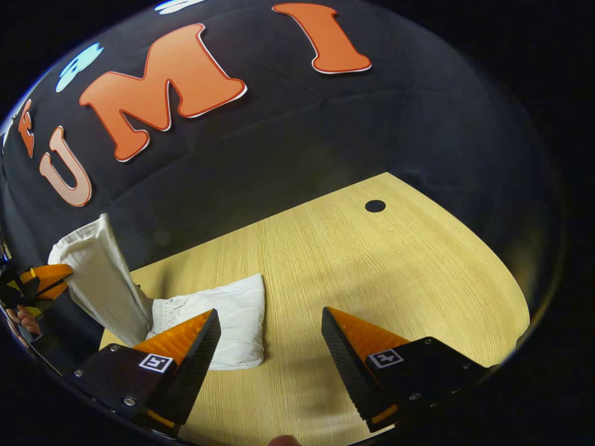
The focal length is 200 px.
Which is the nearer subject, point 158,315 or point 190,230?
point 158,315

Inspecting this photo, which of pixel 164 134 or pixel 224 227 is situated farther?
pixel 224 227

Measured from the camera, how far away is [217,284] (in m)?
0.421

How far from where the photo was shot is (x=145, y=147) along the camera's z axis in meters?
0.321

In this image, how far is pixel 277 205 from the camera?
548 millimetres

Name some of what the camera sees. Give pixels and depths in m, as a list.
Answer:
- wooden table (363,266): 0.351 m
- trousers (233,312): 0.302 m

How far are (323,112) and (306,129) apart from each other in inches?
2.42

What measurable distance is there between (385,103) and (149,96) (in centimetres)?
54.2

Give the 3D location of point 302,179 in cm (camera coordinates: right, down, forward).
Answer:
(1.4, -12.7, 50.6)

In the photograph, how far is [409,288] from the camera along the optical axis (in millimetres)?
280

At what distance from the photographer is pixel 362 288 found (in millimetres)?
315

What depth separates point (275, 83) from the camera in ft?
1.019

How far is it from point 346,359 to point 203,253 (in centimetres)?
56.0

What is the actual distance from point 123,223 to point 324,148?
64.8cm

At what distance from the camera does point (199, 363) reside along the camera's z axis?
0.074m

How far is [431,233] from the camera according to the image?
34.8 centimetres

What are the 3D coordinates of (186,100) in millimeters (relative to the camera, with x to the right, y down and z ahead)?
(-208, -288, 281)
